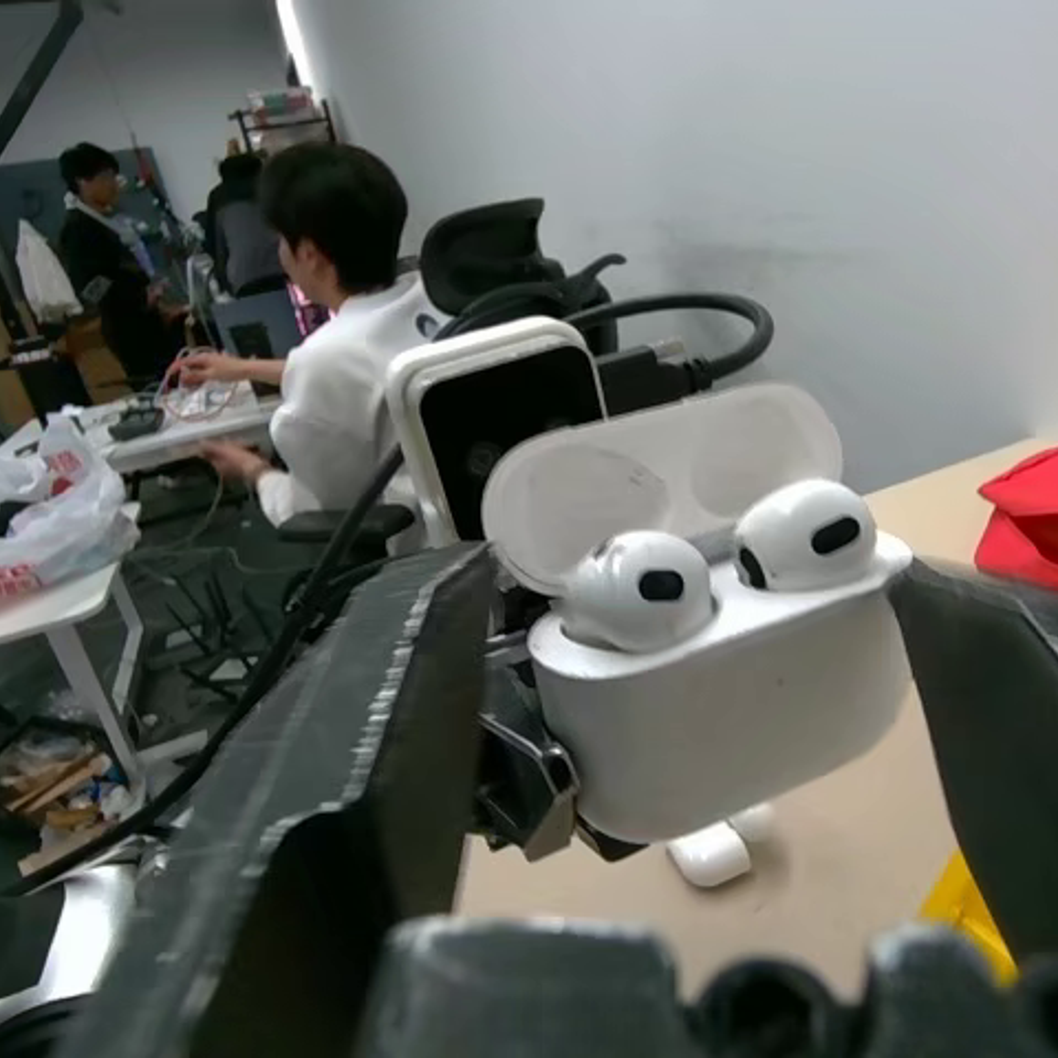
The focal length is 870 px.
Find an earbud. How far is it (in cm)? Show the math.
Pixel: (807, 538)
Endpoints: (737, 534), (876, 534)
Apparent size = 876 − 737 = 139 px
Real size ≈ 1.9 cm
Distance from the camera = focal length × real size / apparent size = 870 × 1.9 / 139 = 11.9 cm
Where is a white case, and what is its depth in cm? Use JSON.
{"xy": [688, 732], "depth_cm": 11.6}
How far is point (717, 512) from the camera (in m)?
0.128
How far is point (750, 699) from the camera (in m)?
0.113
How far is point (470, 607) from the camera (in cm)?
8.4
